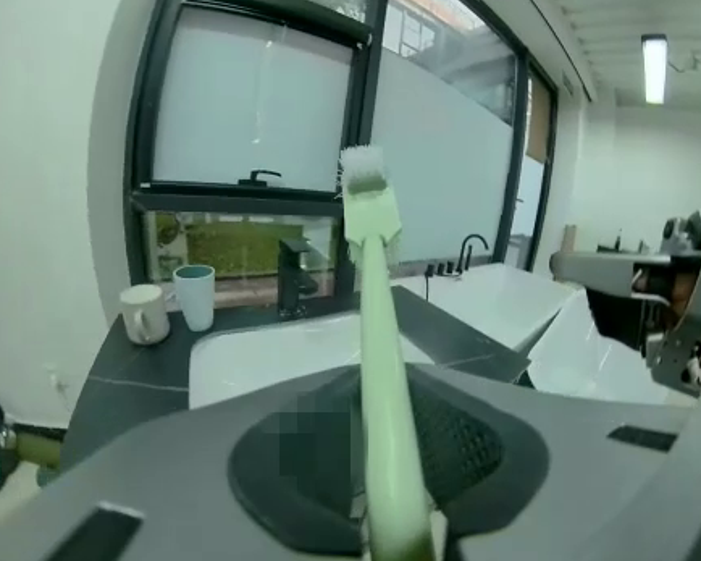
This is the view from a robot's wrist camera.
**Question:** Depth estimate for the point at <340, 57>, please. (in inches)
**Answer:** 39.2 inches

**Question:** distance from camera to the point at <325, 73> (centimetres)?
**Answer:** 101.0 centimetres

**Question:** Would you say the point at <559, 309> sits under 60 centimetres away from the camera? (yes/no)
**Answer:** no

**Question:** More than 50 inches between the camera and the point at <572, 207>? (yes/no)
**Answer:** yes

